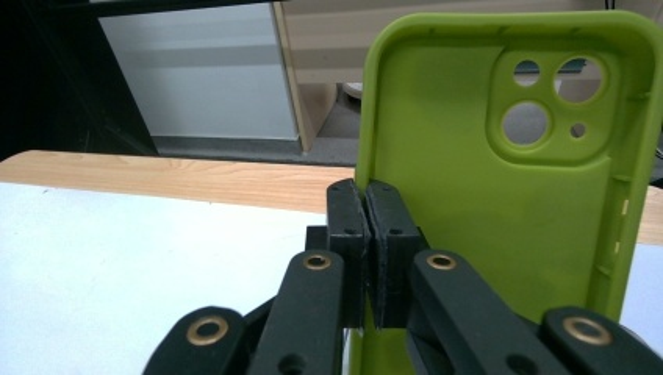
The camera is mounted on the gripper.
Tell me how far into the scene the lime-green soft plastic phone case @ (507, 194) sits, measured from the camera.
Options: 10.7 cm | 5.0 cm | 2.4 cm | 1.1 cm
10.7 cm
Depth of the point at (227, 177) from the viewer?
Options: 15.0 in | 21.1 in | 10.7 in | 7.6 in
15.0 in
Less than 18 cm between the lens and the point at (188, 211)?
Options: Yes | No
No
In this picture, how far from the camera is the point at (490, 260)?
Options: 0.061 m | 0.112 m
0.112 m
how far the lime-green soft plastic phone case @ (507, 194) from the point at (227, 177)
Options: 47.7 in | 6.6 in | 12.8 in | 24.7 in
12.8 in
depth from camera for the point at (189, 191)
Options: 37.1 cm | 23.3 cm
37.1 cm
